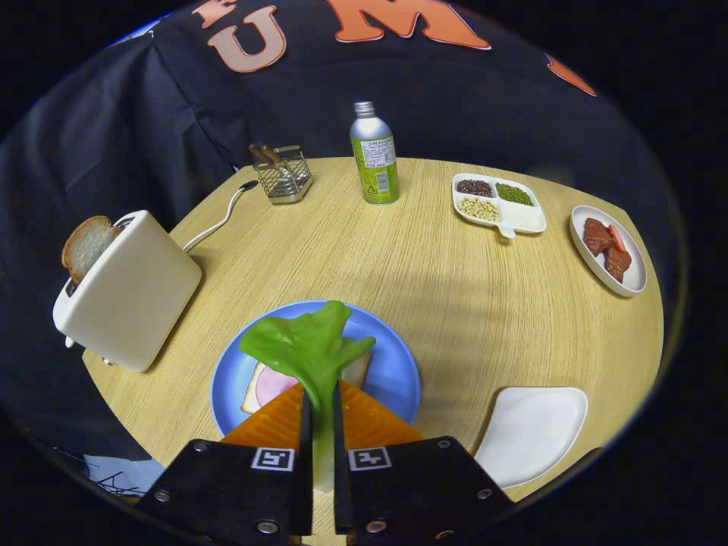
Question: Quick one: depth of the green bottle @ (375, 155)? Roughly is fine.
Answer: 32 cm.

Question: Depth to the round wooden table @ (475, 303), please. Roughly is fine.
Answer: 26 cm.

Question: what is distance between the blue plate @ (396, 371) and the leafy greens @ (308, 349)
Roughly is fine.
Answer: 10 cm.

Question: From the camera's point of view, is the cream toaster @ (131, 291) or the leafy greens @ (308, 349) farther away?
Answer: The cream toaster.

Question: Is the distance from the camera to the spot at (450, 191) greater than the distance to the blue plate @ (396, 371)? Reply YES or NO.
Answer: YES.

